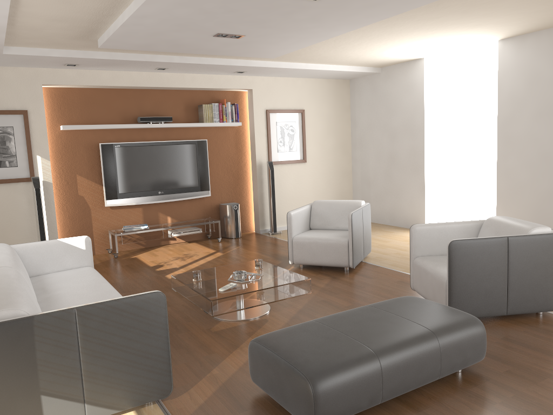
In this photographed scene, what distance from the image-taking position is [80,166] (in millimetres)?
6567

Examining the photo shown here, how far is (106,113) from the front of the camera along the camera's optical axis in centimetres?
668

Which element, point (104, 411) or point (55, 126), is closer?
point (104, 411)

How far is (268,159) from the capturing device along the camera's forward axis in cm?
779

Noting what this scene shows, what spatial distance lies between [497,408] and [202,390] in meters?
1.62

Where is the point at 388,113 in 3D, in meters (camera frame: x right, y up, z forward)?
(1.82, 1.52, 7.78)

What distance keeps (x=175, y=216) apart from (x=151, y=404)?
4.81 metres

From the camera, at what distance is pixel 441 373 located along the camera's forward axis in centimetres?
267

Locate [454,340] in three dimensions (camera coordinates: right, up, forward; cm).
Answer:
(101, -75, 271)

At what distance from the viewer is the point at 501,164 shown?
20.2 feet

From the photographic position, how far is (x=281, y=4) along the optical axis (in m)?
3.77

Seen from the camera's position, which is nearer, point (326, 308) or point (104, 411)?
point (104, 411)

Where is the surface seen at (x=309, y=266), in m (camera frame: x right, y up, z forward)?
(0.39, -0.68, 5.59)

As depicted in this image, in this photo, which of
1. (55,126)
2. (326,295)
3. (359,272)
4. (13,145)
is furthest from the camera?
(55,126)

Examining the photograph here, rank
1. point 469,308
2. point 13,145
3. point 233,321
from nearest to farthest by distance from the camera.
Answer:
point 469,308 < point 233,321 < point 13,145

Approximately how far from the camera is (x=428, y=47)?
6264 millimetres

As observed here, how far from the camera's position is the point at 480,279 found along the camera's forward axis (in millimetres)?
3570

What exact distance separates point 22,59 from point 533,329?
18.8 feet

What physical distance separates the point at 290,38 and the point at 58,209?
386 cm

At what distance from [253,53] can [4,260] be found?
3.62 metres

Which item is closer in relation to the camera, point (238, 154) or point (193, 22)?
point (193, 22)

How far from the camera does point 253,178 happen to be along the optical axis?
7.83 meters

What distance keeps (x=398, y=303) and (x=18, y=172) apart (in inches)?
198
